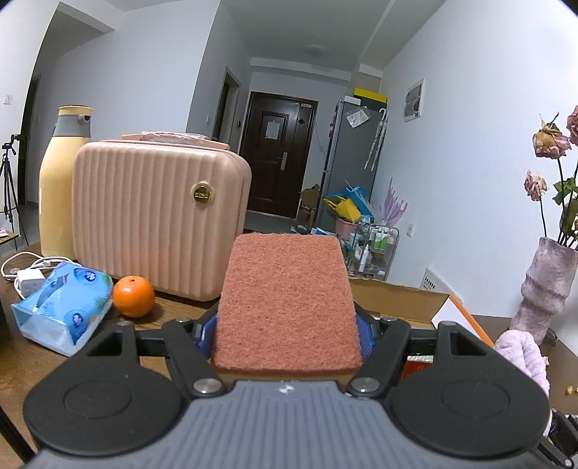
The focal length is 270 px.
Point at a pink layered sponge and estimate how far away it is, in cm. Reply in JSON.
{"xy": [285, 305], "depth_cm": 12.4}
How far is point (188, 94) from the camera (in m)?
2.225
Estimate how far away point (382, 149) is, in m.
2.710
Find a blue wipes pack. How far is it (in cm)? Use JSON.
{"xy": [65, 331], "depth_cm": 20.6}
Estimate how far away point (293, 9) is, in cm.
210.1
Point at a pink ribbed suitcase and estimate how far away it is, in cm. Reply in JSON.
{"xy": [159, 212], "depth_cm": 35.6}
